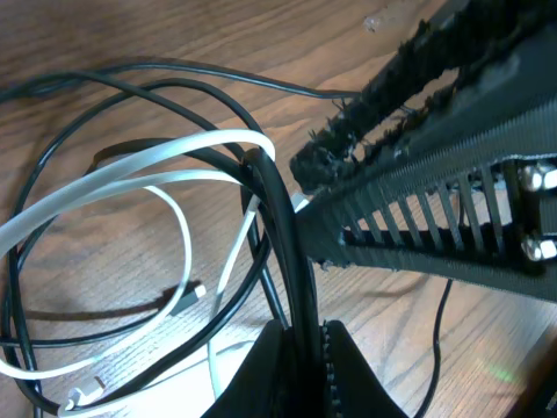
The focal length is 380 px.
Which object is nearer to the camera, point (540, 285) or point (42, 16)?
point (540, 285)

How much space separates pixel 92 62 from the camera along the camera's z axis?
0.25 metres

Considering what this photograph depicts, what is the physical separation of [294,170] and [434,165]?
6.3cm

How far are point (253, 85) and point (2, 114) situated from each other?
6.19 inches

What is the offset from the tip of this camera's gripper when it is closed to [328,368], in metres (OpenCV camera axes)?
(0.004, -0.002, -0.021)

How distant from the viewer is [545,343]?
0.41m

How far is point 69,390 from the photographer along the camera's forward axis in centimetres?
23.5

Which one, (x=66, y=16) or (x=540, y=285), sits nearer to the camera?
(x=540, y=285)

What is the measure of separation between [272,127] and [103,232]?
13.9 cm

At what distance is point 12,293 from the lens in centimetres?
22.4

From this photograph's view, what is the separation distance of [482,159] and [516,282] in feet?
0.12

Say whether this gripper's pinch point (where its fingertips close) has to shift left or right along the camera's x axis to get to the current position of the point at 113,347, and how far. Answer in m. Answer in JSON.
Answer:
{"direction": "left", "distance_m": 0.110}

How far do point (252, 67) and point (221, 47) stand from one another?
2.7 cm

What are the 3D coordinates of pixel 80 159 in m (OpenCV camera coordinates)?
(-0.122, -0.031, 0.242)

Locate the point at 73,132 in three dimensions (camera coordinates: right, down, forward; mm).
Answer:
(-126, -47, 242)

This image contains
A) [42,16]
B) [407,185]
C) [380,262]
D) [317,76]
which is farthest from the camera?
[317,76]

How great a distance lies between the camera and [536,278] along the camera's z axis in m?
0.08

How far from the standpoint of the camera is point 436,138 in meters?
0.07

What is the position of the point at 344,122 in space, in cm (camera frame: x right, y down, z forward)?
(2.0, -2.7, 11.6)

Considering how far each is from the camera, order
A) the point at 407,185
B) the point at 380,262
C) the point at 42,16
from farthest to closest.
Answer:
the point at 42,16 → the point at 380,262 → the point at 407,185

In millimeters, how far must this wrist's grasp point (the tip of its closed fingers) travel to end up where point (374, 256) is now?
29

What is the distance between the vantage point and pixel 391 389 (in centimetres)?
32.5

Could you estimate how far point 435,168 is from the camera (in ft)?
0.24

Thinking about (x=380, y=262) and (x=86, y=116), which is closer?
(x=380, y=262)

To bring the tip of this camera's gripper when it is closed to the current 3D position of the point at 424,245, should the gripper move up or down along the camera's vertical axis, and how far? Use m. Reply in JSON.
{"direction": "up", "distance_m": 0.024}

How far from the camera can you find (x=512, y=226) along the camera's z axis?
8.4 centimetres
